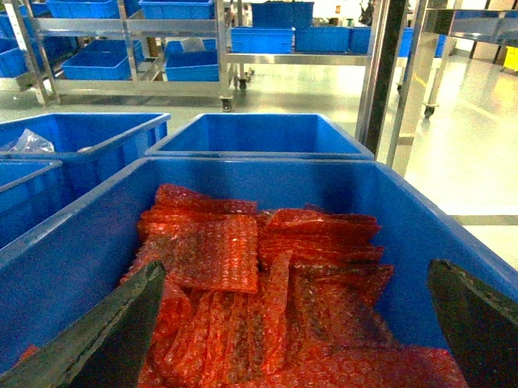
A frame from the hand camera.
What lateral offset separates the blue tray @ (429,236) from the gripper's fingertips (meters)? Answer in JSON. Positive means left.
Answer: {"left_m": -0.14}
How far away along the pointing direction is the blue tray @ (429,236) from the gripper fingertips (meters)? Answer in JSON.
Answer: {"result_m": 0.16}
